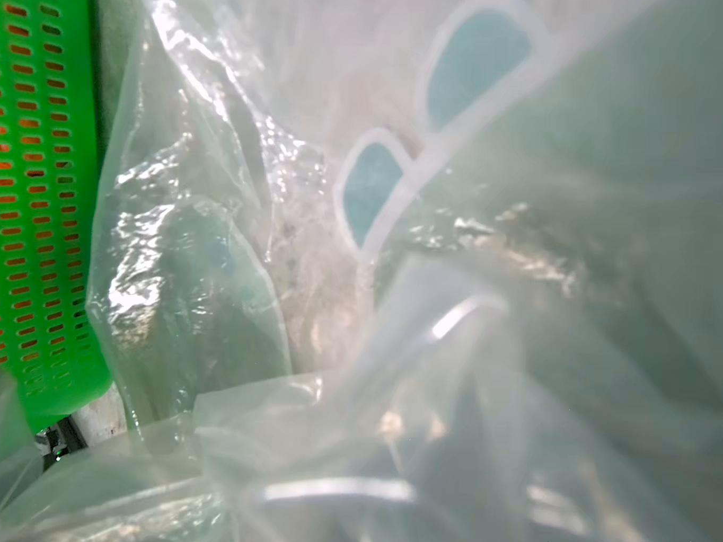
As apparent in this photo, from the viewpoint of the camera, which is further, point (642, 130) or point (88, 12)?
point (88, 12)

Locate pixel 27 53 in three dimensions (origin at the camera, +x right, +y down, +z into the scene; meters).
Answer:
(-0.145, -0.088, 0.154)

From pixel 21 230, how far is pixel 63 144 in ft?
0.14

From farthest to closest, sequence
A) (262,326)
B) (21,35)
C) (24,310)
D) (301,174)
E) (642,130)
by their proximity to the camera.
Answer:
(24,310) → (21,35) → (262,326) → (301,174) → (642,130)

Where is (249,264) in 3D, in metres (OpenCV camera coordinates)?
(-0.039, -0.002, 0.126)

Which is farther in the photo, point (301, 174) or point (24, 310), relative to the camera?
point (24, 310)

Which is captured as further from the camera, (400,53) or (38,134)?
(38,134)

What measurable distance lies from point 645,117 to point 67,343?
0.27 metres

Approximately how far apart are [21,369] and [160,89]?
160 mm

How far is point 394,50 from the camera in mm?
77

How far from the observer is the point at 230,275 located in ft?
0.44

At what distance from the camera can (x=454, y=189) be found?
0.252 ft

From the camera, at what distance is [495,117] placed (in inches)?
2.69

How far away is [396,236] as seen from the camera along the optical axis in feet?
0.29

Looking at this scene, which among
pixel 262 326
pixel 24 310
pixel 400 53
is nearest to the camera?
pixel 400 53

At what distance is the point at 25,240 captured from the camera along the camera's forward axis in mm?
174

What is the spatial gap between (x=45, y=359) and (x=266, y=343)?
0.514ft

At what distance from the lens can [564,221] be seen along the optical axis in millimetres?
68

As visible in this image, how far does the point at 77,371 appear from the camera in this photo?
21.5 cm

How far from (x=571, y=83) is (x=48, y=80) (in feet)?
0.70

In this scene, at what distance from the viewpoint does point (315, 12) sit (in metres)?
0.09

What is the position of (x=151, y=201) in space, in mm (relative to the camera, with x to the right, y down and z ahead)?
(-92, -29, 158)

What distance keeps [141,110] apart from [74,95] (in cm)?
5.2
